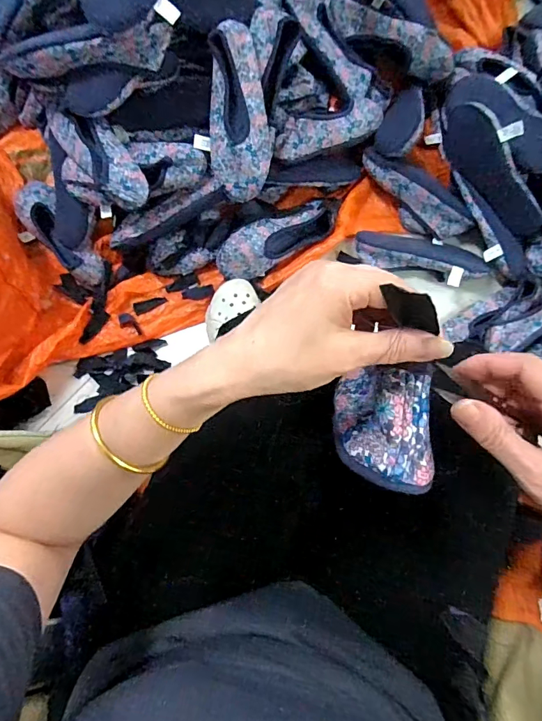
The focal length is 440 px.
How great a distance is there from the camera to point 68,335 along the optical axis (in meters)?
0.79

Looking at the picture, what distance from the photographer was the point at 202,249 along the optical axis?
0.86m

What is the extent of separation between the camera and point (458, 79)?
860 millimetres

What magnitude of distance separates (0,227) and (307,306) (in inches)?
29.08

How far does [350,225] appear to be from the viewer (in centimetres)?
87.8

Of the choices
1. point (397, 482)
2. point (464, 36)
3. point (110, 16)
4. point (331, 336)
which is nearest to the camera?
point (331, 336)

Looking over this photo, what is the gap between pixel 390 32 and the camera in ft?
2.77

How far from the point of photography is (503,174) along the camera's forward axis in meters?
0.81

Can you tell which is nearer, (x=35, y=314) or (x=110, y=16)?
(x=110, y=16)

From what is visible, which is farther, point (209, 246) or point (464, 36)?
point (464, 36)

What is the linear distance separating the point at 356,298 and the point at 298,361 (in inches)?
1.78

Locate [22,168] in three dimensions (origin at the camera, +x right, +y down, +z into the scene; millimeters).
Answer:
(-515, -398, 907)

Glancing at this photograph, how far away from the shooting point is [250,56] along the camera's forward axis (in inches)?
27.79

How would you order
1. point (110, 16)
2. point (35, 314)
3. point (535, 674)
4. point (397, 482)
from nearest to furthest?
point (397, 482), point (535, 674), point (110, 16), point (35, 314)

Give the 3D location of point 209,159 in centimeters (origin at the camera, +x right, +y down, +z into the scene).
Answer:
(-10.5, -34.7, 75.4)

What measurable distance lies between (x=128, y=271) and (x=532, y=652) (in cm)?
85.2

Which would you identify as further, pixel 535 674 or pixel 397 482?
pixel 535 674

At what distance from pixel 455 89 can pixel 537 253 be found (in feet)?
1.18

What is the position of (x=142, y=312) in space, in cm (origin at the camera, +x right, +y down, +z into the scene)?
(-25.1, -9.3, 85.4)

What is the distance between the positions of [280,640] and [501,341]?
66.7 centimetres

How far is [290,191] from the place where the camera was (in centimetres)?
95.5

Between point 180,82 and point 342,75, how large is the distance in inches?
12.40

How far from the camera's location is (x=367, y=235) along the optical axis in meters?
0.89
